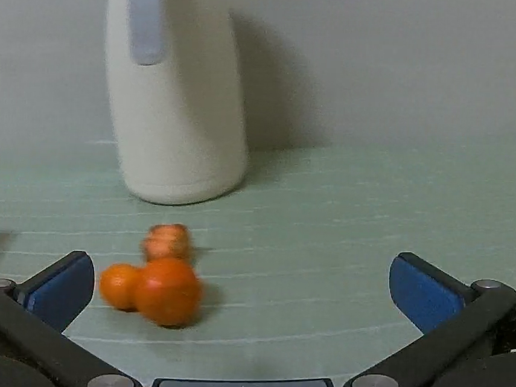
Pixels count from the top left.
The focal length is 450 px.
Q: If the small orange fruit @ (x=168, y=293) and the white jug were each laid flat in a case, which would need the shorter case, the white jug or the small orange fruit @ (x=168, y=293)?
A: The small orange fruit.
Q: Using a camera frame where z increases straight out from the lens, is the z value of the white jug smaller than that of the small orange fruit @ (x=168, y=293)?
A: No.
Q: Pulling the small orange fruit @ (x=168, y=293) toward the side edge of the photo it's closest to: right or left?
A: Left.
Q: If both were the same real size, which would look smaller in the photo: the white jug or the small orange fruit @ (x=168, y=293)?
A: The white jug.
Q: A slot cut to match the width of the white jug is used for the small orange fruit @ (x=168, y=293). Is the slot too narrow or too wide for it?
A: Too wide.
Q: If you stood behind the camera looking the way it points, which hand would be on the side of the white jug: left or right?
A: Left.
